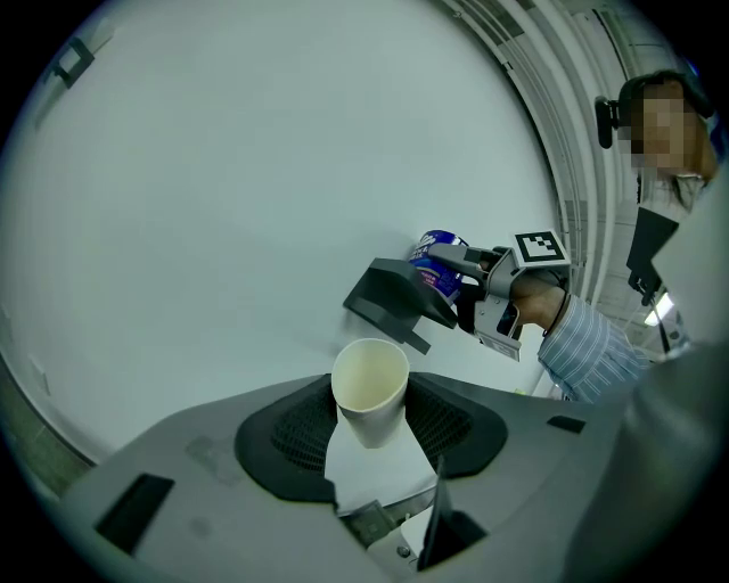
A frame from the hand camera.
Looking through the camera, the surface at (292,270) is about 9.3 inches away.
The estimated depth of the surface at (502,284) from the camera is 6.6 inches.
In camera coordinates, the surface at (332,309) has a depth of 10.7 inches.
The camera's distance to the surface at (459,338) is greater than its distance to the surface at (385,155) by 7.6 inches.
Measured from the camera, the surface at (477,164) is 15.1 inches away.
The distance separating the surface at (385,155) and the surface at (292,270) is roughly 10.2 inches.
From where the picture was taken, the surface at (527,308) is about 6.5 inches away.
